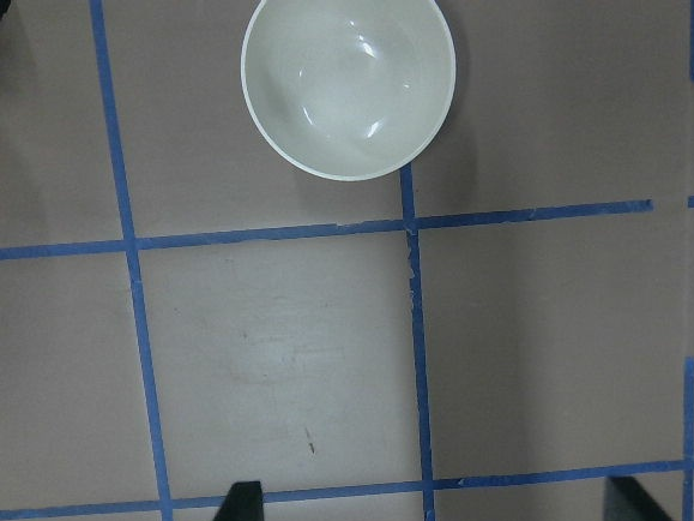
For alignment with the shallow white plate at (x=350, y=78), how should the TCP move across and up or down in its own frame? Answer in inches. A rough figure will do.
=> Move 2 in to the left and 8 in up.
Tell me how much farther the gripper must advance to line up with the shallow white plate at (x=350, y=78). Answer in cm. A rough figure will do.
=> Still 32 cm.
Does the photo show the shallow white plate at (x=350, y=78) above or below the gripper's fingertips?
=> In the photo, the shallow white plate at (x=350, y=78) is above the gripper's fingertips.
